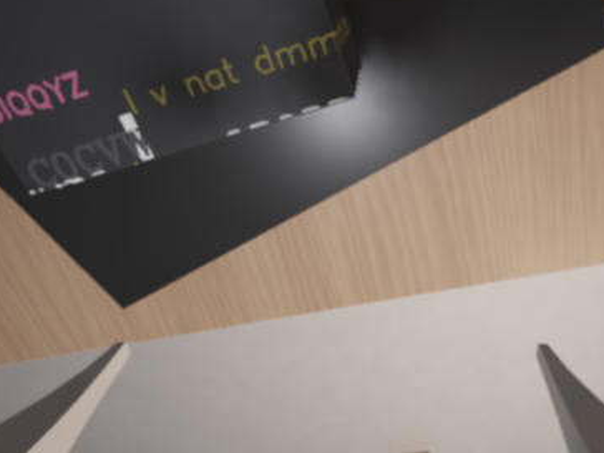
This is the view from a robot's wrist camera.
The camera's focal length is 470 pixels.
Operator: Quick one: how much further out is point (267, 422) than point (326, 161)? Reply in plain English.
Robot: Roughly 1395 millimeters farther from the camera.
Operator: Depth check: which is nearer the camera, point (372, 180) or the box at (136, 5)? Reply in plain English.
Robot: The box at (136, 5) is the nearer one.
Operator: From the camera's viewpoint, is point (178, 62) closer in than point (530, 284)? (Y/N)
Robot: Y.
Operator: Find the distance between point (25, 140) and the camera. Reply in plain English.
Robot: Looks like 211 millimeters.
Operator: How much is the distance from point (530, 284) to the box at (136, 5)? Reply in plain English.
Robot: Estimated: 1321 millimeters.
